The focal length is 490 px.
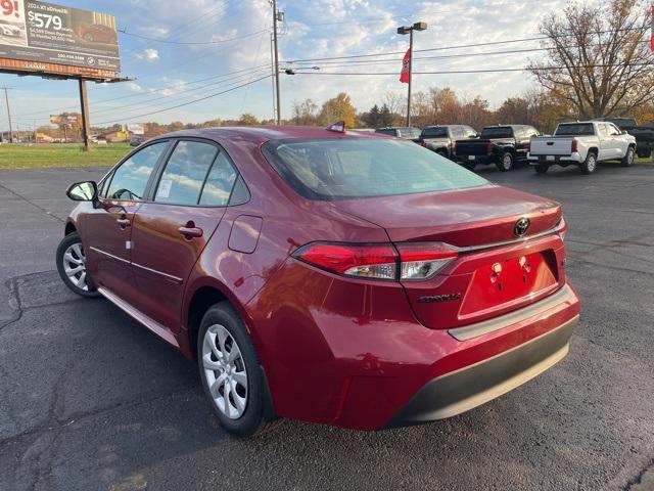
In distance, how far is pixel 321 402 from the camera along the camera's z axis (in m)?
2.19

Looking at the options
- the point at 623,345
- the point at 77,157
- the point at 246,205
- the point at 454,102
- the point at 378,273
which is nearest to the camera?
the point at 378,273

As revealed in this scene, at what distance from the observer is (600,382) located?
10.6 feet

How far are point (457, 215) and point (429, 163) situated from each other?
111 cm

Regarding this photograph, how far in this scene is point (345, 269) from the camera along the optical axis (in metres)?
2.06

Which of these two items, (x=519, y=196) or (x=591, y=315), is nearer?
(x=519, y=196)

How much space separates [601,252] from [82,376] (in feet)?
20.8

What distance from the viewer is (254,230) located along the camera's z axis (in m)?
2.43

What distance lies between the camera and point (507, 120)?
6222 cm

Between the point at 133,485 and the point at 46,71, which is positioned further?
the point at 46,71

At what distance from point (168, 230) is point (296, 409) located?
1415mm

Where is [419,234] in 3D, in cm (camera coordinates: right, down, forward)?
(39, -5, 208)

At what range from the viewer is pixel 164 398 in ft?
10.1

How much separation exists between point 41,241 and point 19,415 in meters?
5.42

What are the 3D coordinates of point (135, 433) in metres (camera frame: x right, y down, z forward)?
(-1.05, 1.03, 2.71)

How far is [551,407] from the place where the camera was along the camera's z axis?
2949mm

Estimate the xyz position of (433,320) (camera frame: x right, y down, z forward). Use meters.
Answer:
(0.46, 0.32, 2.11)

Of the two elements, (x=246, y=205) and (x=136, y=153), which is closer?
(x=246, y=205)

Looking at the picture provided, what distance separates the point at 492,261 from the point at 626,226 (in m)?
7.70

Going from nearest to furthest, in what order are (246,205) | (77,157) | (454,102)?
(246,205) < (77,157) < (454,102)

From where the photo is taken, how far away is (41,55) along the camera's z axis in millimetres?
39438

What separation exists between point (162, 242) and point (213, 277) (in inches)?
27.2

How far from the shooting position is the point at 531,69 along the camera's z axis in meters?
38.0
